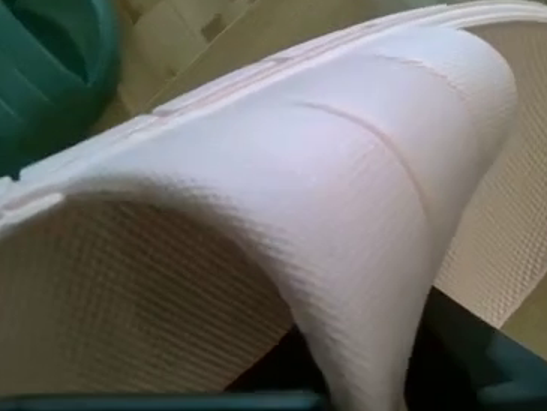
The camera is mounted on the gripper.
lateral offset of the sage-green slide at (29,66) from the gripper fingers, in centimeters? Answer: About 23.4 centimeters to the left, I think.
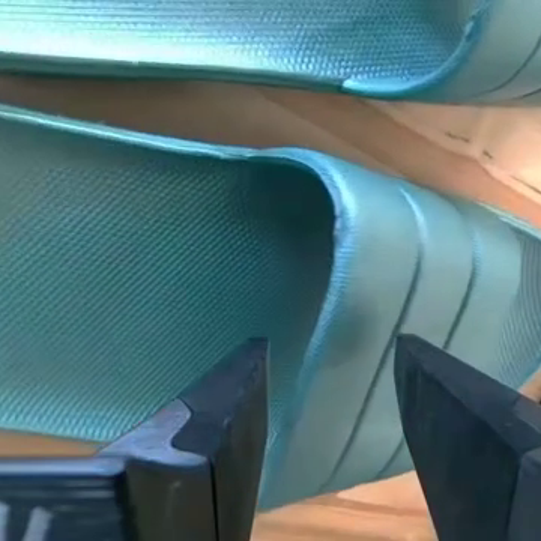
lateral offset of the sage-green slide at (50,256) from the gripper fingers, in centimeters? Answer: About 7.8 centimeters to the left, I think.
